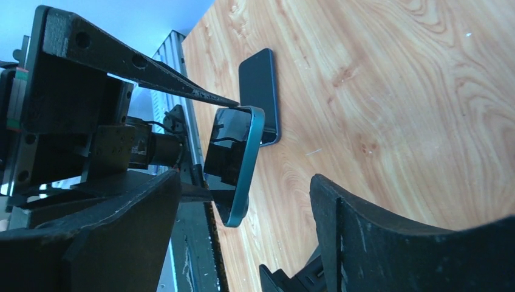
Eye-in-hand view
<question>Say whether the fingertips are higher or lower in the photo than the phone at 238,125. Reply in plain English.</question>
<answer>The fingertips are lower in the photo.</answer>
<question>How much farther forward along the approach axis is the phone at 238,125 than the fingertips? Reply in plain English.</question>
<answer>Looks like 27 mm.</answer>
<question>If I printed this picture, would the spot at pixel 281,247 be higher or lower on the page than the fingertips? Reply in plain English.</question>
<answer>In the picture, the spot at pixel 281,247 appears lower than the fingertips.</answer>
